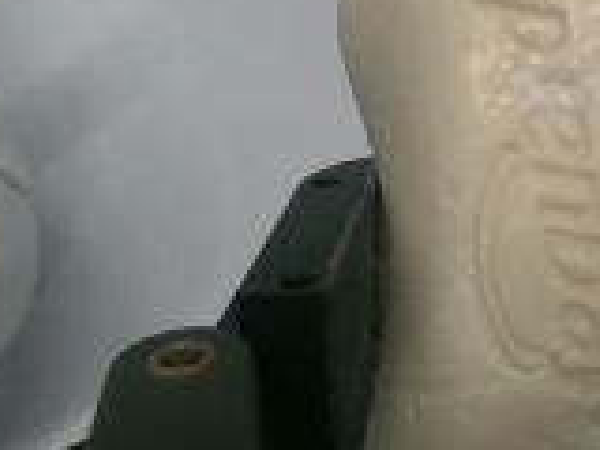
Looking through the camera, the spot at <129, 279> is about 8.1 inches away.
The estimated depth of the spot at <200, 290> from the camera is 8.0 inches.
The picture puts the spot at <80, 61> at a depth of 8.7 inches.
The picture puts the spot at <166, 253> at a depth of 8.1 inches.
Straight-line distance, the spot at <129, 166> to the spot at <129, 279>: 1.1 inches.
The estimated depth of the spot at <84, 365> from the camera is 8.0 inches.
